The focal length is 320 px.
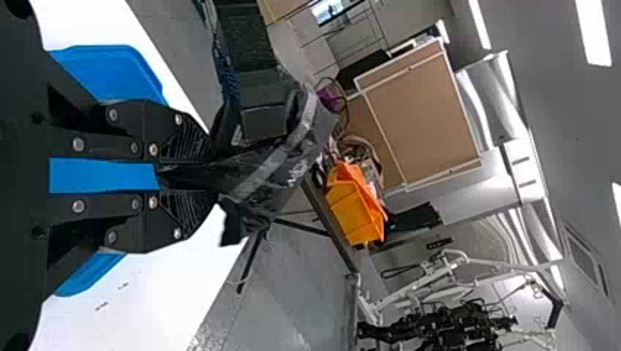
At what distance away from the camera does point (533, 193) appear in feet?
14.790

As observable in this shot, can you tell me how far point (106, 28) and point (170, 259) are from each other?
43.4 centimetres

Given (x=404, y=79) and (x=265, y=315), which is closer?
(x=265, y=315)

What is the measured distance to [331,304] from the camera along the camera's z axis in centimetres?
287.3

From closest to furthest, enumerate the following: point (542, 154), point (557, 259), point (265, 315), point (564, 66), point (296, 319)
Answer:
point (265, 315) → point (296, 319) → point (564, 66) → point (542, 154) → point (557, 259)

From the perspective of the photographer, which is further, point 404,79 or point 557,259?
point 557,259

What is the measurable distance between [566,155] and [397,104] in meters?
2.112

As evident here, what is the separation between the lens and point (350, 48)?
454.3 centimetres

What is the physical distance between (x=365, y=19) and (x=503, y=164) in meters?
2.820

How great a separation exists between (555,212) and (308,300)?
4.029 metres

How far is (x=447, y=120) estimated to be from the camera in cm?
335.9

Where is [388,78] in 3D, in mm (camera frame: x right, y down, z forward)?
(767, -1004, 3320)

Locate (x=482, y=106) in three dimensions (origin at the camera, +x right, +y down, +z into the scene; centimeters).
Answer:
(222.9, -90.9, 422.1)

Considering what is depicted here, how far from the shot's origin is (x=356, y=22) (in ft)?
14.475

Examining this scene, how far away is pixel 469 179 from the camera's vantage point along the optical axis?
468.1 cm

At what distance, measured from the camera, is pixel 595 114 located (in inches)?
112.67

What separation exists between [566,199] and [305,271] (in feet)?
11.927

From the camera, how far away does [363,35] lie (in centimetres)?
446.0

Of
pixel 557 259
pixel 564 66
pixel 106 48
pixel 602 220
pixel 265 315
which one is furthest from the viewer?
pixel 557 259

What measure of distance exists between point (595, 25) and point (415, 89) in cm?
142.9

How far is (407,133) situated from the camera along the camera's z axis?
3492 mm

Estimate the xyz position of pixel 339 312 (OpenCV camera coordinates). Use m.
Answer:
(0.218, 1.283, 2.936)

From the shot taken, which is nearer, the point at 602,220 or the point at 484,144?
the point at 602,220
